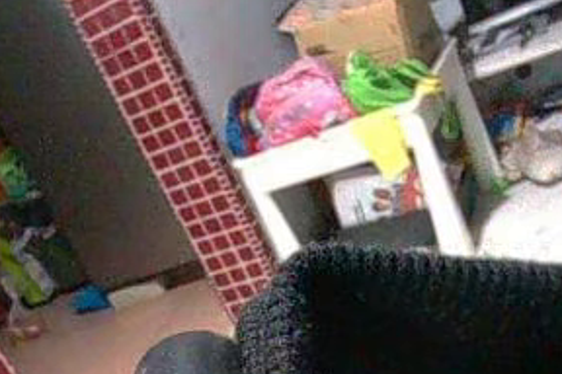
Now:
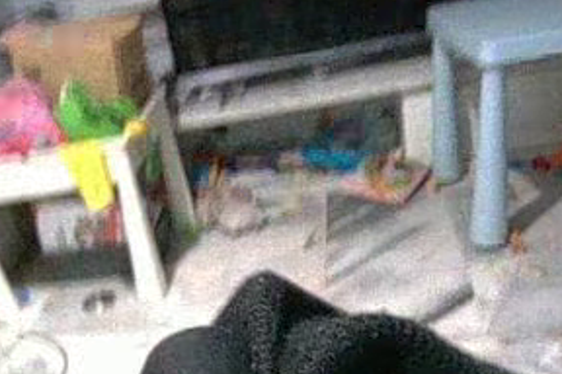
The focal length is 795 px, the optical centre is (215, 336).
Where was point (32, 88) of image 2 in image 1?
[318, 67]
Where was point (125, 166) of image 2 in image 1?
[420, 129]
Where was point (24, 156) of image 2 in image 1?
[315, 136]
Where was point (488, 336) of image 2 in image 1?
out of view
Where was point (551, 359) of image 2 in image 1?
out of view
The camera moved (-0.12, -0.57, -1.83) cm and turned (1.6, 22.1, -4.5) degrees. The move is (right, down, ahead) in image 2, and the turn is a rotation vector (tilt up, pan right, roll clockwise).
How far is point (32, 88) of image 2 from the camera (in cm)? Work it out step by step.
In image 1: (318, 67)
Lens distortion: small
Without the rotation = (318, 67) rotated by (-1.6, -22.1, 4.5) degrees = (28, 83)
Shift in y = 83 - 88 = -5 px, too small to triangulate
Estimated depth ≈ 159.2 cm
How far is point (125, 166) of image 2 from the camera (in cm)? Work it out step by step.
In image 1: (420, 129)
Lens distortion: small
Without the rotation = (420, 129) rotated by (-1.6, -22.1, 4.5) degrees = (123, 162)
Shift in y = 162 - 166 = -4 px, too small to triangulate
Estimated depth ≈ 157.3 cm
